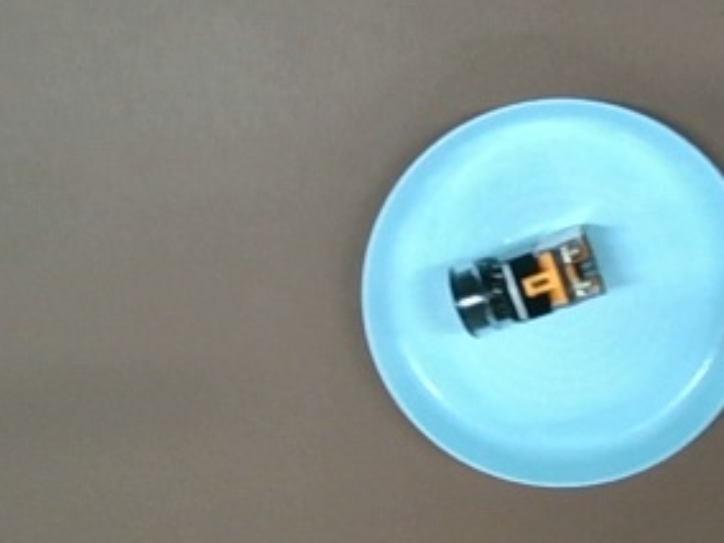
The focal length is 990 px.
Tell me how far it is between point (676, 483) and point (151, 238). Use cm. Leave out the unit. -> 28.4
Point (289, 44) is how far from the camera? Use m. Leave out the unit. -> 0.468
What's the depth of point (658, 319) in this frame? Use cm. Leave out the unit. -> 45.5
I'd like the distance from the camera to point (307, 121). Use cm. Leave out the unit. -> 47.4
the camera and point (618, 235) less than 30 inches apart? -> yes
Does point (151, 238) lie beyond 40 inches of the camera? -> no
